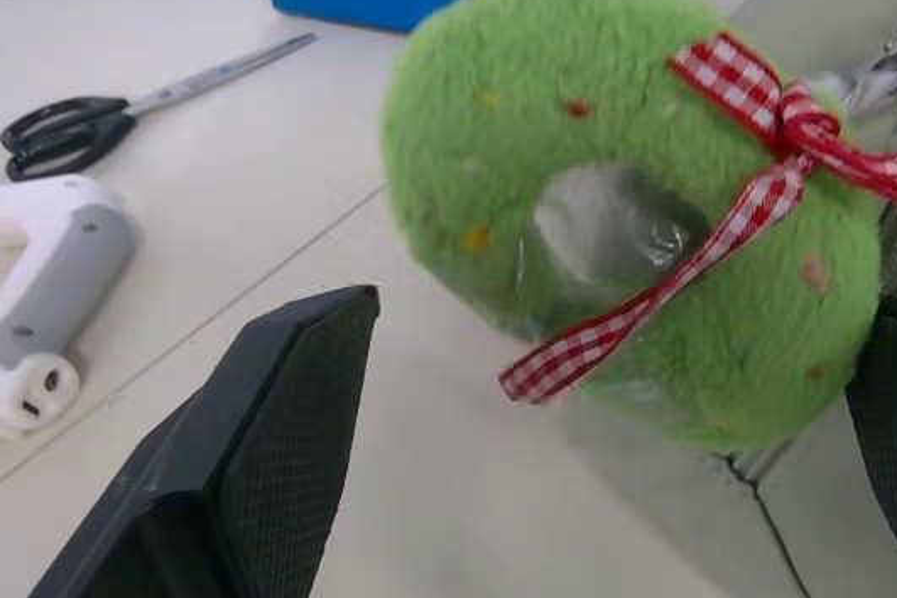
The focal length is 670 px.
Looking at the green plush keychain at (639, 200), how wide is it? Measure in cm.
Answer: 6.6 cm
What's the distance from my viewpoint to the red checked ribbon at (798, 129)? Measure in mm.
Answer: It's 72 mm away.
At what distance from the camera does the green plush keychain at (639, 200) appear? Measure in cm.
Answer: It's 8.1 cm away.
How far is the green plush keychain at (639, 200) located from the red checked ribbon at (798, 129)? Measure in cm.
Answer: Straight line: 1.9 cm.
